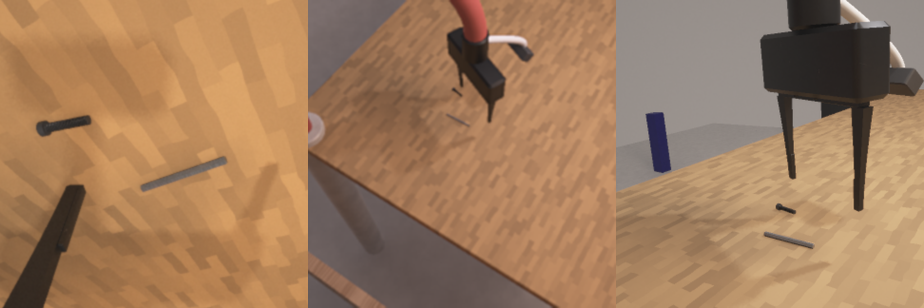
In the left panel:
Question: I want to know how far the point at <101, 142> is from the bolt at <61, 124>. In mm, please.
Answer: approx. 27 mm

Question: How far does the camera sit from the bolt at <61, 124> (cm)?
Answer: approx. 18.9 cm

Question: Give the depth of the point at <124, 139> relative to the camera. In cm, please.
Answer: approx. 19.9 cm

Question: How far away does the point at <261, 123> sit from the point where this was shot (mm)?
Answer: approx. 179 mm

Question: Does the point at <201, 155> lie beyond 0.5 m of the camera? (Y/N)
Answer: N

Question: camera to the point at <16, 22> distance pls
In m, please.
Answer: approx. 0.160 m

